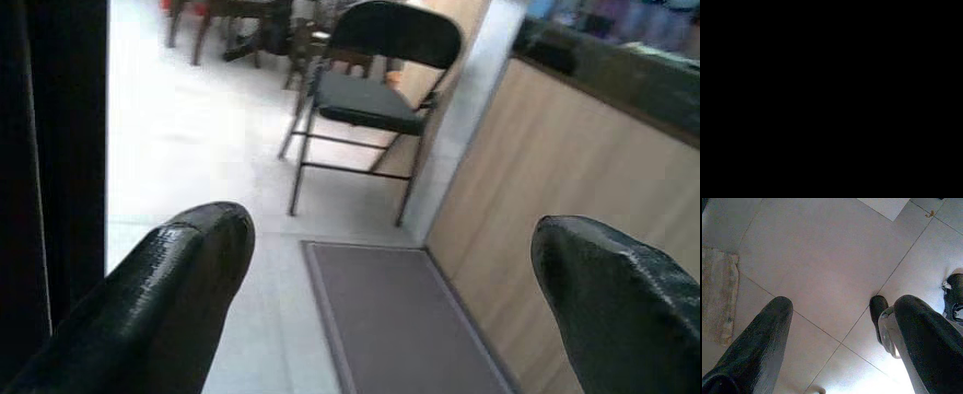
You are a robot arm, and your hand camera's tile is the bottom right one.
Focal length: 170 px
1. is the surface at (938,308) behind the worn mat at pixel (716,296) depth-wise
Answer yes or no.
No
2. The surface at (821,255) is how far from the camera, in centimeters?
61.8
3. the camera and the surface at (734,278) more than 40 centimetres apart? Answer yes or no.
Yes
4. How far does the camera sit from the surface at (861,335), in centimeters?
62.5
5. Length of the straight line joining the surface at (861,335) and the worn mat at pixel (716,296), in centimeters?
62.7
